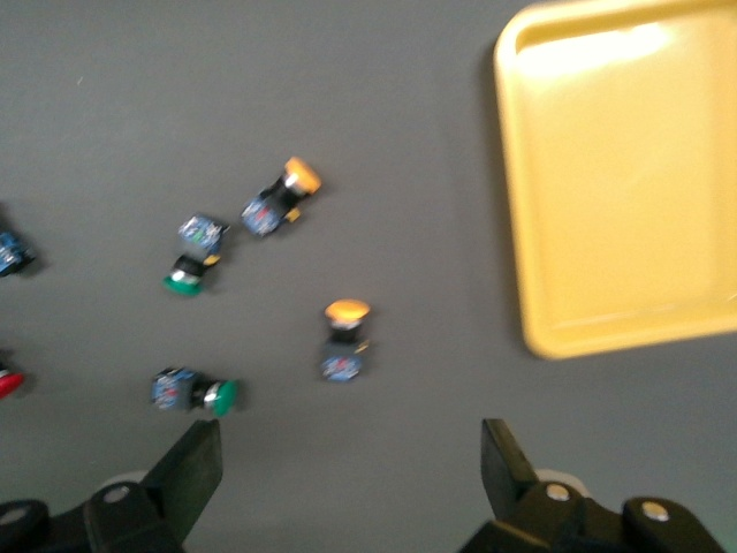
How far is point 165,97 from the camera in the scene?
1.443 feet

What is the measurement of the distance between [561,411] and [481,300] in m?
0.16

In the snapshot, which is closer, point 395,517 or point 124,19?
point 124,19

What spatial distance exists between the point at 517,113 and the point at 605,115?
0.289 ft

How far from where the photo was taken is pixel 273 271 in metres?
0.47

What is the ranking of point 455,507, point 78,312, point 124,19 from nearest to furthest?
point 124,19, point 78,312, point 455,507

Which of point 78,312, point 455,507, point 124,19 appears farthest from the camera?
point 455,507

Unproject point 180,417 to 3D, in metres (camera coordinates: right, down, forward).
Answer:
(-0.218, 0.159, 0.505)

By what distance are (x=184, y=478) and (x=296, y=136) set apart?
37.9 centimetres

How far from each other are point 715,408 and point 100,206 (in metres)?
0.71

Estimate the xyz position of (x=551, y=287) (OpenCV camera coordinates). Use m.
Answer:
(0.190, 0.010, 0.470)

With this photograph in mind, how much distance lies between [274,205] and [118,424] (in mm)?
318

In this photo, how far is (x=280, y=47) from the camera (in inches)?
16.95

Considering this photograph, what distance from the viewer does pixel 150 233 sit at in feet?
1.53

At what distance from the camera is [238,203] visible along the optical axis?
1.506 feet

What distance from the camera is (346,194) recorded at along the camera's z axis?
45.6 cm

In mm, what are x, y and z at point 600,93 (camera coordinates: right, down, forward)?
(224, -180, 432)

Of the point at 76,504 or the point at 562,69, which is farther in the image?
the point at 76,504

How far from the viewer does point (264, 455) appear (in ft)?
1.68

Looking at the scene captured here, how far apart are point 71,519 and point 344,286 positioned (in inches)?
14.76

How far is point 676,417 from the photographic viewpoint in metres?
0.50

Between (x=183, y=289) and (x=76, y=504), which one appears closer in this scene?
(x=183, y=289)

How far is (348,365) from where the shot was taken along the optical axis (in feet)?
1.52
